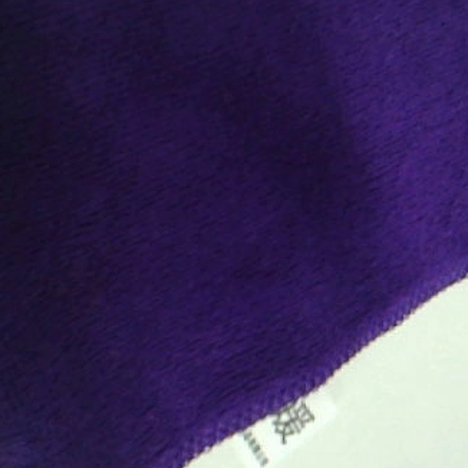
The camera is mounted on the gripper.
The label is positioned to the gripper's right.
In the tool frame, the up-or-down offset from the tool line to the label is 21 millimeters down.
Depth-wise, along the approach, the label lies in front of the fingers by 28 millimeters.
